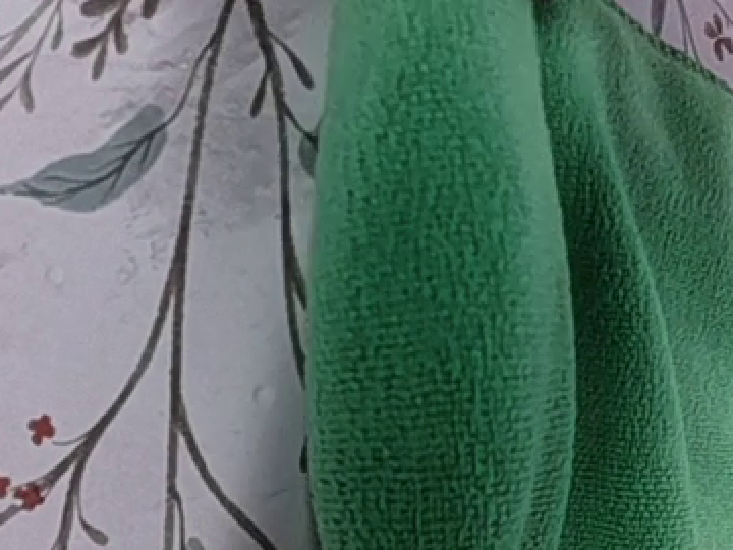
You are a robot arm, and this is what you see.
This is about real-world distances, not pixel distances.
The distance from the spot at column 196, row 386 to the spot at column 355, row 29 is 0.056 metres.
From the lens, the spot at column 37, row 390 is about 0.089 metres away.
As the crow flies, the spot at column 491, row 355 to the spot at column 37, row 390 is 0.062 metres.
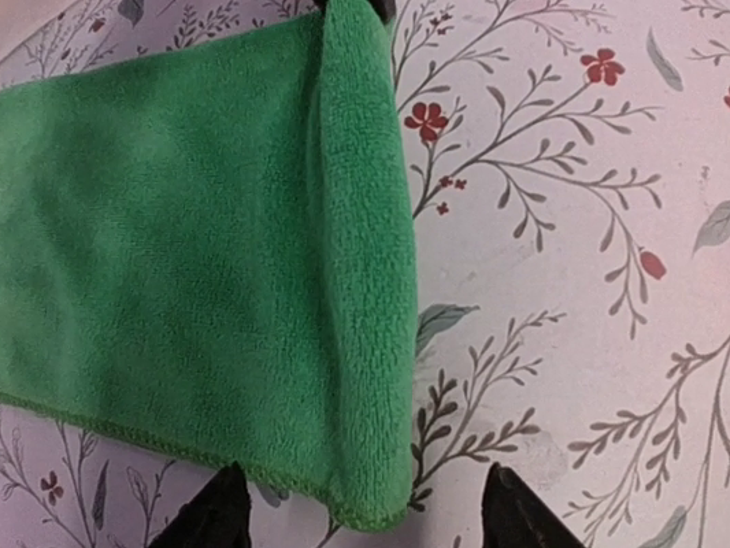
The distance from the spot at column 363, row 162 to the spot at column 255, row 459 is 0.090 metres.
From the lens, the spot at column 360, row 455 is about 0.106 metres away.
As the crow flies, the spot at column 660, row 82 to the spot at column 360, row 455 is 0.168 metres.
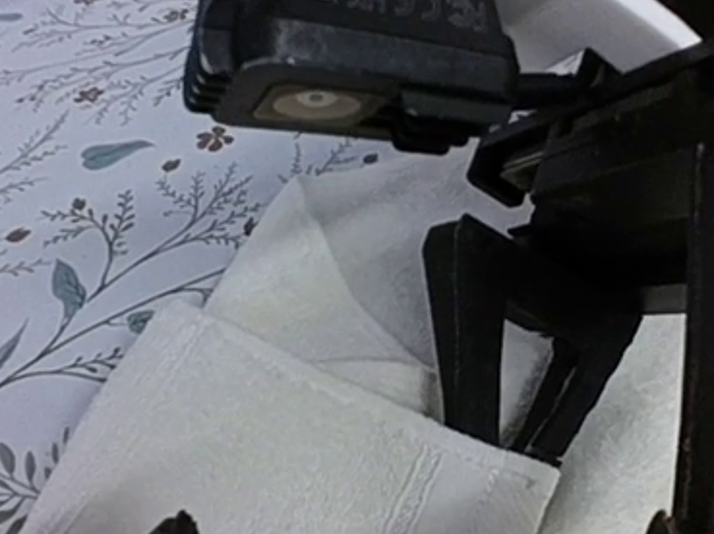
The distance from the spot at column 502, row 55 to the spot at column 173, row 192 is 0.179 metres.
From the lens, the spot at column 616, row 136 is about 0.119 metres away.
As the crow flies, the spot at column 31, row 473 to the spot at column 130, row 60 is 0.227 metres.
